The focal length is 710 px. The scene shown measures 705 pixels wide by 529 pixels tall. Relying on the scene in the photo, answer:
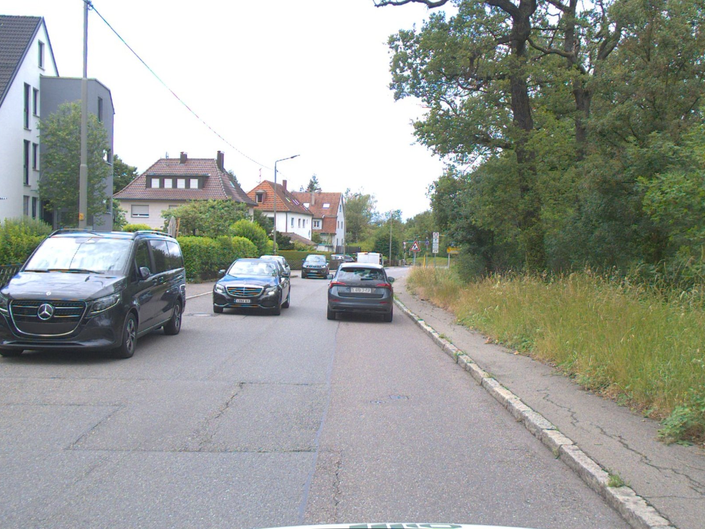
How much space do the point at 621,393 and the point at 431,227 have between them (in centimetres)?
5251

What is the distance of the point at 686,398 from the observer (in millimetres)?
6723

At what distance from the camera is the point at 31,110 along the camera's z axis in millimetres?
39382

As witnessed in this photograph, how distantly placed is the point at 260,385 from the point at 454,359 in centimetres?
399

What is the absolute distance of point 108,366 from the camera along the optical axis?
10029mm

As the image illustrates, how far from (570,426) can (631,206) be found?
1495 centimetres

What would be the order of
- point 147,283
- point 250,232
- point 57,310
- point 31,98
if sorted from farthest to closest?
point 250,232 > point 31,98 > point 147,283 > point 57,310

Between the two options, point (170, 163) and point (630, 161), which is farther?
point (170, 163)

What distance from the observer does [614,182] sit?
1826 cm

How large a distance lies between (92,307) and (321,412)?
15.0 ft

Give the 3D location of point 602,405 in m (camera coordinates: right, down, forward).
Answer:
(2.65, 1.43, 7.49)

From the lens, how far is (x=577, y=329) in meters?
10.3

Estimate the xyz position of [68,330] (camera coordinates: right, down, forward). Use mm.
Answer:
(-3953, 875, 10015)

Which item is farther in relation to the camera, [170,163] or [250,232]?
[170,163]

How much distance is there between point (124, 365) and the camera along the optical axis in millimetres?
10035

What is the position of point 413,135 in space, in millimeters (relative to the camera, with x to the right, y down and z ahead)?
(2614, -5313, 30562)

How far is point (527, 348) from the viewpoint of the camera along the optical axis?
12.1m

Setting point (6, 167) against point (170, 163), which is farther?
point (170, 163)

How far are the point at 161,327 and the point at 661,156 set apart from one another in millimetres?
11698

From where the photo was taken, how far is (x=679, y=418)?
21.2 ft

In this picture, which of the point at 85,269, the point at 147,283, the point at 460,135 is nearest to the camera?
the point at 85,269

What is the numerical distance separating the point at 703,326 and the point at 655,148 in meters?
10.3

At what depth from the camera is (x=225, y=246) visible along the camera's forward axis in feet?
124
